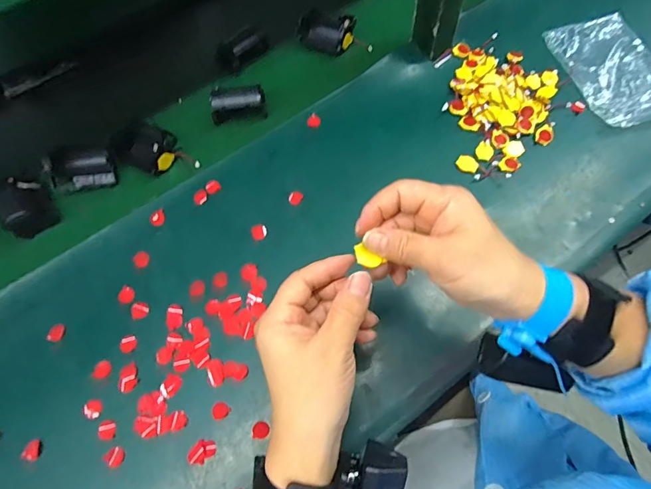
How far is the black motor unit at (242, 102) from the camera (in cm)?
50.5
